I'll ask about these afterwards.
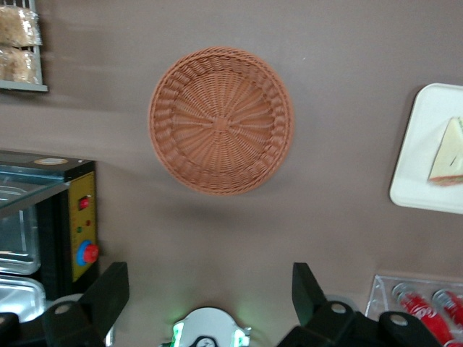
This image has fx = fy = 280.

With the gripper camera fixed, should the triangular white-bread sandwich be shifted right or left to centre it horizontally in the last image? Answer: left
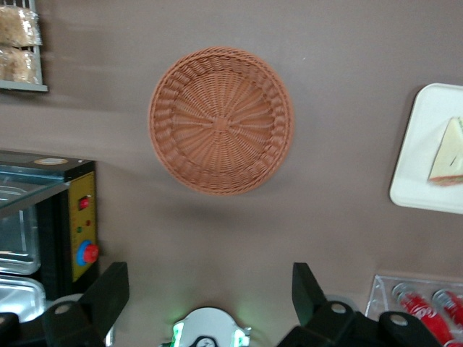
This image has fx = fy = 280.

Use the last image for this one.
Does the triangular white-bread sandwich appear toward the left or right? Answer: right
